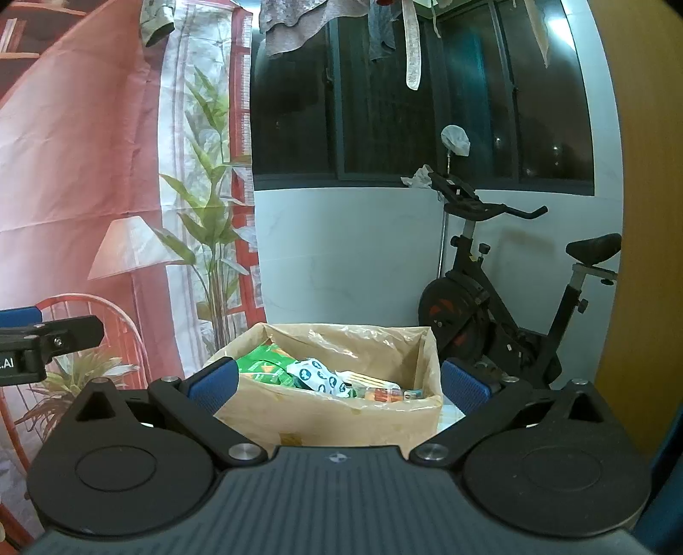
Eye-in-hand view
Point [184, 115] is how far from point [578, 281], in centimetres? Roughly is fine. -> approx 136cm
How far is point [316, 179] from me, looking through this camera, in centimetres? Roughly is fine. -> 150cm from the camera.
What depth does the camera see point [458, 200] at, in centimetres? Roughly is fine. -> About 129cm from the camera.
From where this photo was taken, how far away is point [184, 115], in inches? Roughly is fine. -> Looks like 27in.
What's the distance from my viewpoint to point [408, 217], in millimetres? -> Approximately 1680mm.
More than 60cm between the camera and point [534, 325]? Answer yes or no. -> yes
